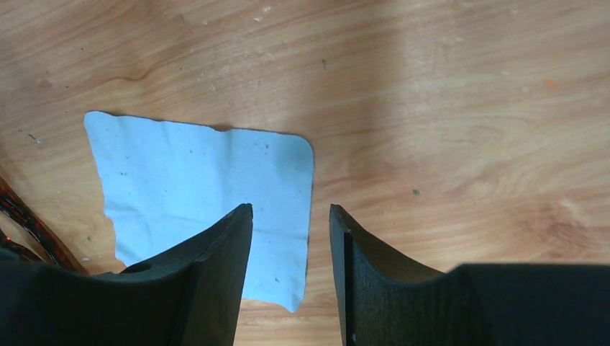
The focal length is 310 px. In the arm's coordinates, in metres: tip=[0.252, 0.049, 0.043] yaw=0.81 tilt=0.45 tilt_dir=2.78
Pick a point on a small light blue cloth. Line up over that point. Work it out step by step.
Small light blue cloth: pixel (180, 171)
Going straight down, the gripper lands at: (301, 183)
Gap right in the picture ≈ -0.074 m
Gap up in the picture ≈ 0.002 m
Picture right, in the arm's axes = (cos(yaw), sin(yaw)) = (cos(0.81), sin(0.81)) = (0.689, 0.724)
Picture up, in the arm's axes = (-sin(yaw), cos(yaw)) = (-0.724, 0.689)
Move = gap right × picture right + gap up × picture up = -0.074 × (0.689, 0.724) + 0.002 × (-0.724, 0.689) = (-0.052, -0.052) m
Target = tip + move = (0.252, 0.049) + (-0.052, -0.052) = (0.200, -0.003) m
Distance to move = √((-0.052)² + (-0.052)²) = 0.074 m
Lined up before moving (within 0.02 m)? 0.074 ≥ 0.02, so no
